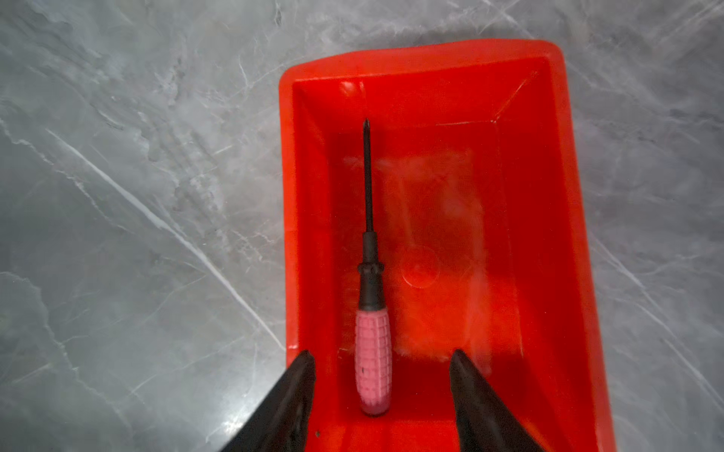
* **depth of the slim screwdriver near (368,266) (cm):** 15.0
* **point (480,144) distance to camera (cm):** 17.2
* **closer: point (82,272) or point (466,78):** point (466,78)
* **further back: point (368,71) or point (594,65):** point (594,65)
* **estimated depth of point (103,95) (cm):** 19.8
* **point (143,118) range from camera (cm):** 19.4
